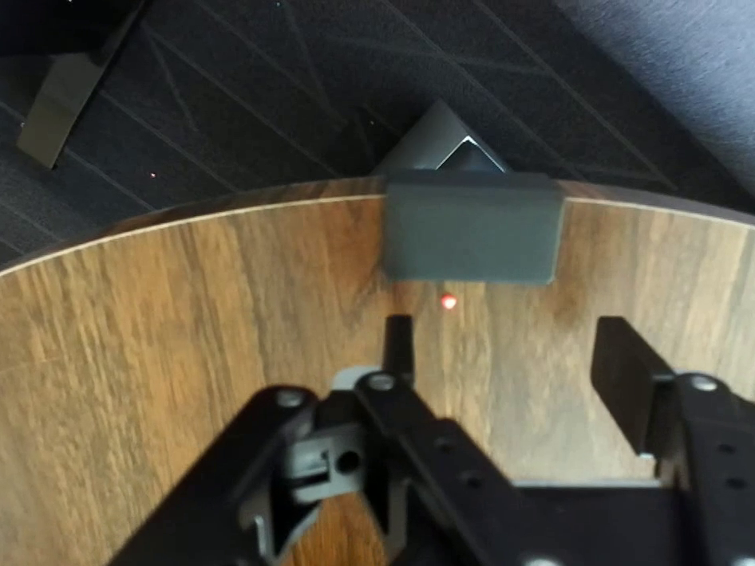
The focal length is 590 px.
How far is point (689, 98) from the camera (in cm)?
88.2
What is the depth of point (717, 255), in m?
0.17
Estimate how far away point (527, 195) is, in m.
0.17
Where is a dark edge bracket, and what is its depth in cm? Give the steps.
Position in the image: (472, 220)
Opposite edges: (385, 224), (561, 229)
Size in the image = sqrt((561 - 385)^2 + (229 - 224)^2) = 176 px
True size: about 5.0 cm
Depth = focal length * true size / size in the image = 590 * 5.0 / 176 = 16.8 cm
